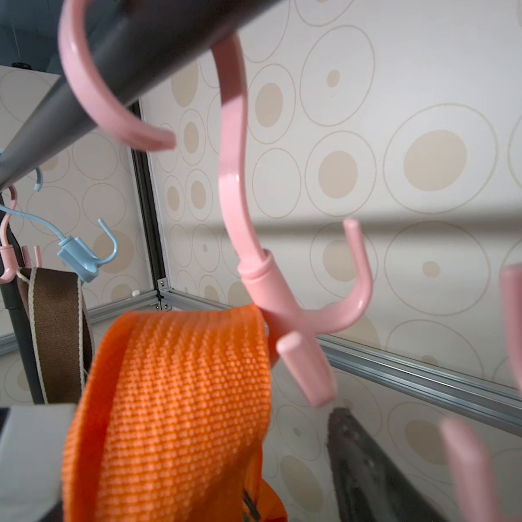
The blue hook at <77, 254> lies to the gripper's left.
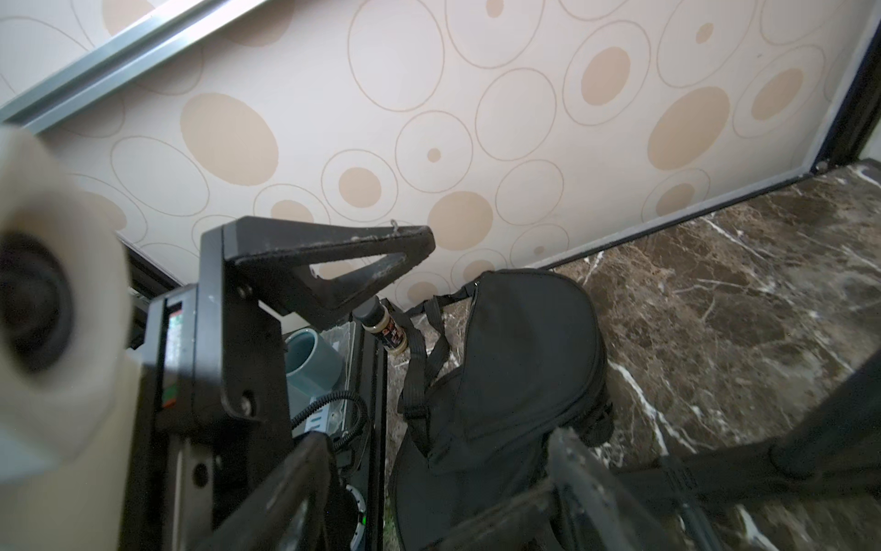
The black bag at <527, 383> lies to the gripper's right.
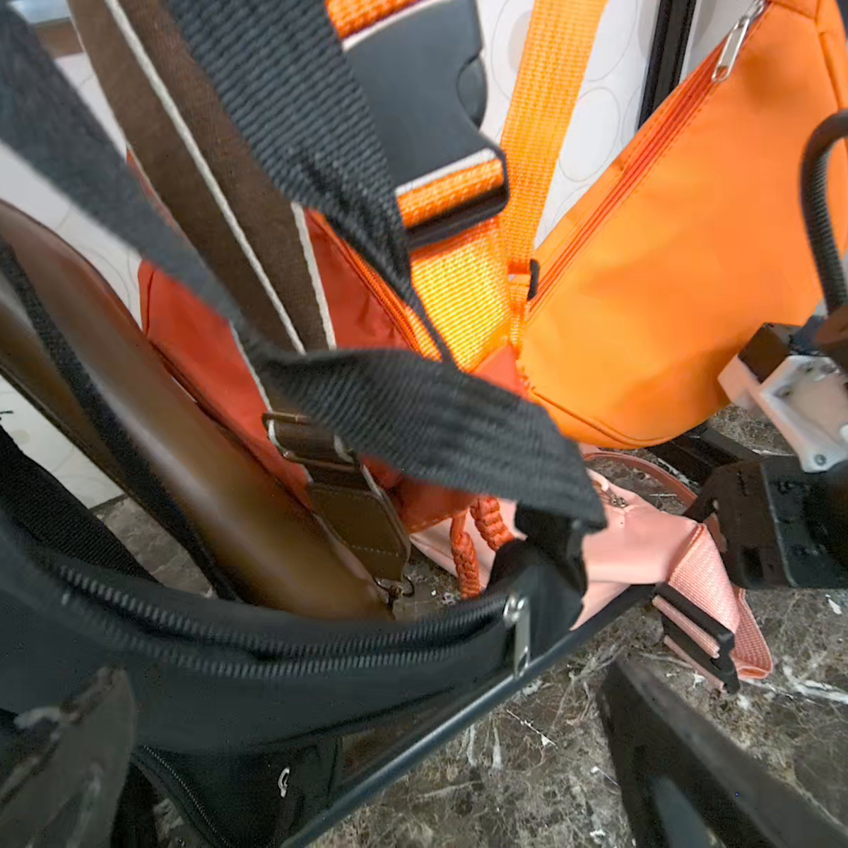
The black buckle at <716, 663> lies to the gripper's right.
